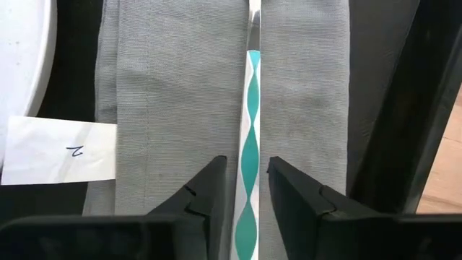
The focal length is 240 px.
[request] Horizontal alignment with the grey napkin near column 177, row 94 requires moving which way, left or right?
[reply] Left.
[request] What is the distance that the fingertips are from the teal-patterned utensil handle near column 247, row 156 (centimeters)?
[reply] 0.7 centimeters.
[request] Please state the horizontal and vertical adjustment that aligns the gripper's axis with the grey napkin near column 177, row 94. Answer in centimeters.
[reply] Left by 3.5 centimeters, then up by 3.2 centimeters.
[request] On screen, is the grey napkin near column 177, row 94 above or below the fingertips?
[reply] Above.
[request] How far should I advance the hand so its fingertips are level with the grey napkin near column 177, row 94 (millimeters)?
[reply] 14 millimeters.
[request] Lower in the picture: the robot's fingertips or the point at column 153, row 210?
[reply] The point at column 153, row 210.
